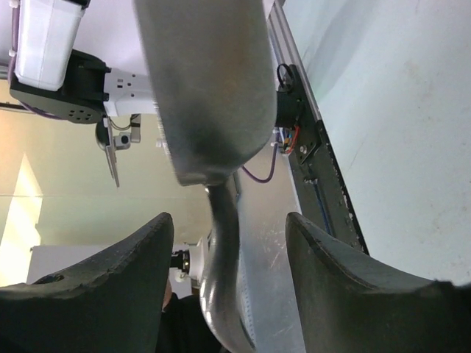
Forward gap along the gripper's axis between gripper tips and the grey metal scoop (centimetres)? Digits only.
0.6

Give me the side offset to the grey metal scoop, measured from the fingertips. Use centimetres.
0.6 left

